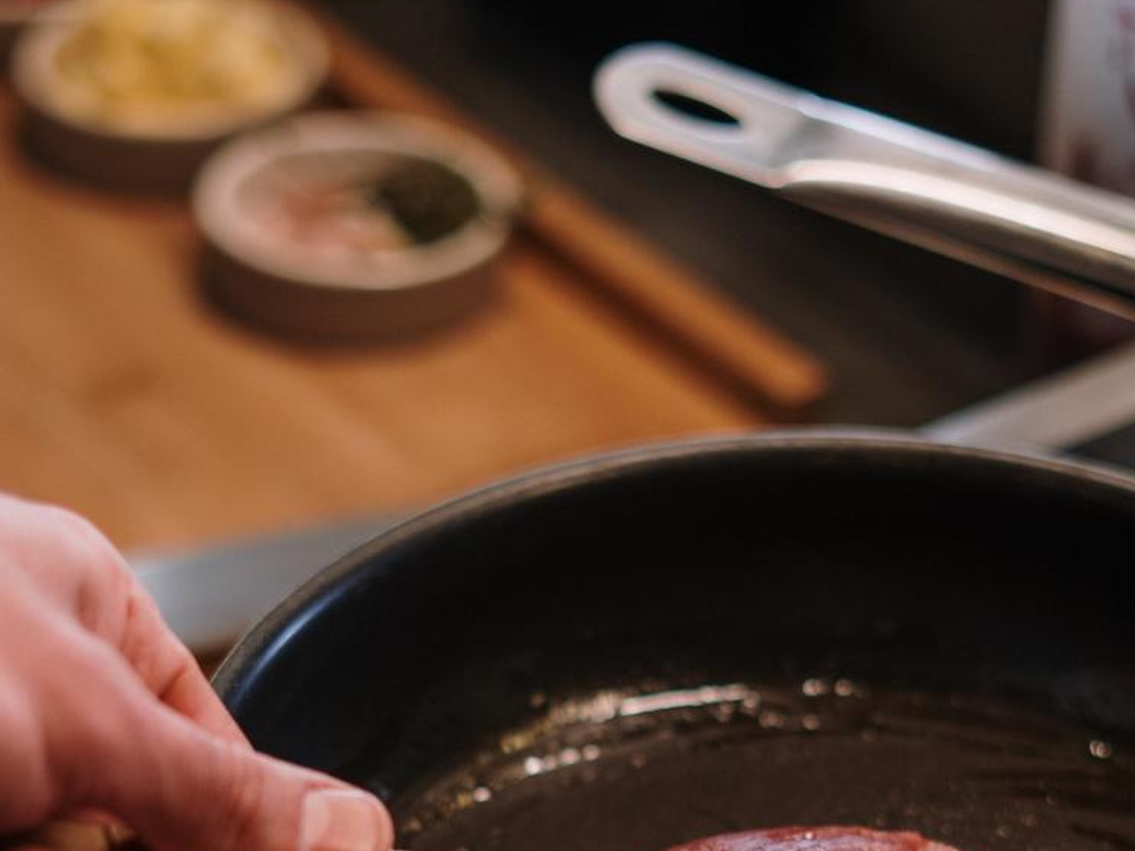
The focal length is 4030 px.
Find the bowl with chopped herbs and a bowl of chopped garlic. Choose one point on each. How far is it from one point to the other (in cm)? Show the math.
Bowl with chopped herbs: at (353, 226), depth ~ 128.8 cm
Bowl of chopped garlic: at (162, 75), depth ~ 133.7 cm
Offset across the image ~ 8.8 cm
Depth offset = 133.7 - 128.8 = 4.9 cm
Straight-line distance = sqrt(offset across the image**2 + depth offset**2) = sqrt(8.8**2 + 4.9**2) = 10.1 cm
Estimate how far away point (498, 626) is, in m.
0.926
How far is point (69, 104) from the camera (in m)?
1.333
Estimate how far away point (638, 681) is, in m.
0.942
